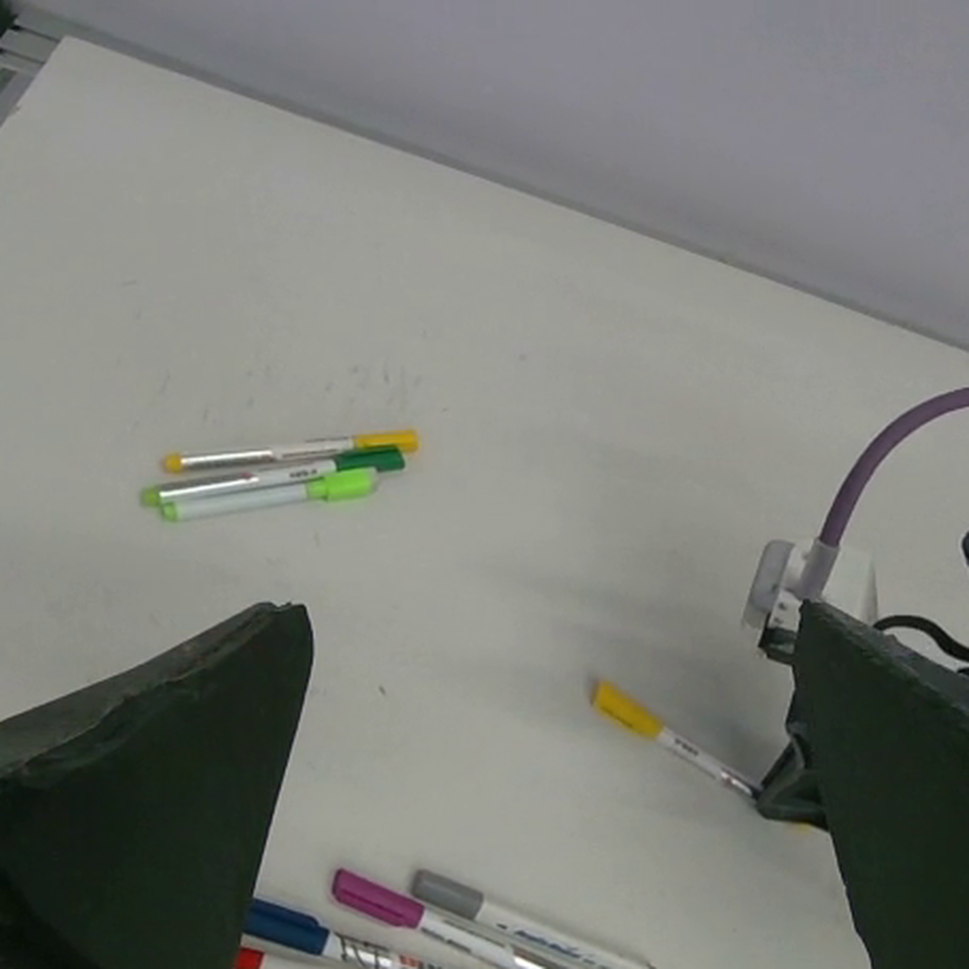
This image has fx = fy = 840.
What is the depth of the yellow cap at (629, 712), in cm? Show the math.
Actual size ≈ 4.2 cm
Edge pixels: (597, 692), (660, 731)
Size in pixels = √((660 - 597)² + (731 - 692)²) = 74 px
Distance from the camera = focal length × actual size / size in pixels = 840 × 4.2 / 74 = 47.7 cm
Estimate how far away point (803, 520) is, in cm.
59.0
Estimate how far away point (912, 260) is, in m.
0.735
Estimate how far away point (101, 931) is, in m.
0.084
